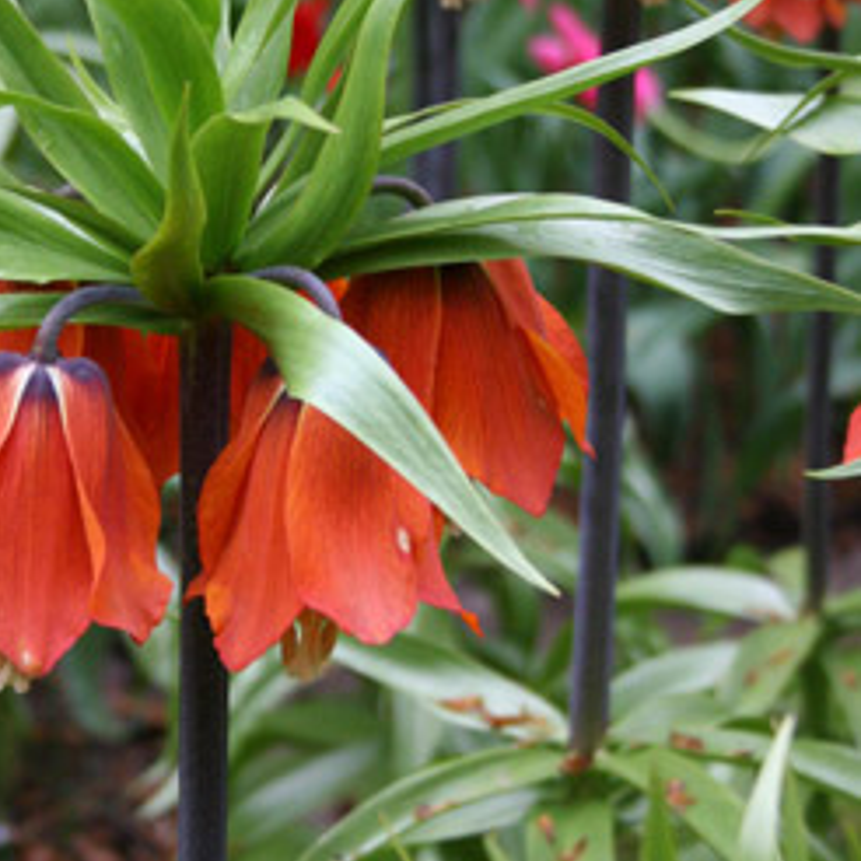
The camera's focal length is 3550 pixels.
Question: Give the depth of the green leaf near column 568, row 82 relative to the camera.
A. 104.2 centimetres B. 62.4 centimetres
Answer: B. 62.4 centimetres

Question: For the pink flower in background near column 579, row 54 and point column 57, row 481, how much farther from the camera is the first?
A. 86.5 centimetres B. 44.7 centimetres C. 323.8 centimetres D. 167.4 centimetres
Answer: A. 86.5 centimetres

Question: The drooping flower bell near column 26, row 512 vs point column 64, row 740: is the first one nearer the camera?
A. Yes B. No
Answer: A. Yes

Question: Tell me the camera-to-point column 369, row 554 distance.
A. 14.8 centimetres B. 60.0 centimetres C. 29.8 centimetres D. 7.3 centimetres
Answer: B. 60.0 centimetres

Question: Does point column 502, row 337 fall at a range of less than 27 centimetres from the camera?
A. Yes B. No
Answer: B. No

